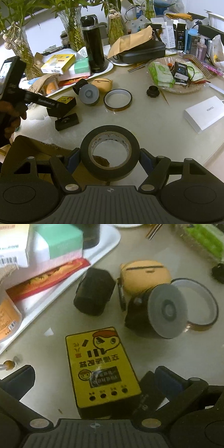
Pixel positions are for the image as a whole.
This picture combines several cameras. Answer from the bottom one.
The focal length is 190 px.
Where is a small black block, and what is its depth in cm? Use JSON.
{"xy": [150, 402], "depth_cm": 16.8}
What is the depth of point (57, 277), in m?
0.259
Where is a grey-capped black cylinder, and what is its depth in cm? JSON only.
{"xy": [158, 314], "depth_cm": 18.0}
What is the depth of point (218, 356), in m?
0.207
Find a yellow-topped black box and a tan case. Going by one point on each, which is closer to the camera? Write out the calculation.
Yellow-topped black box: at (100, 367), depth ≈ 16.3 cm
Tan case: at (143, 273), depth ≈ 22.5 cm
Compare the depths: 16.3 < 22.5
Closer to the camera: yellow-topped black box
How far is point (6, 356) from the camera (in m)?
0.210
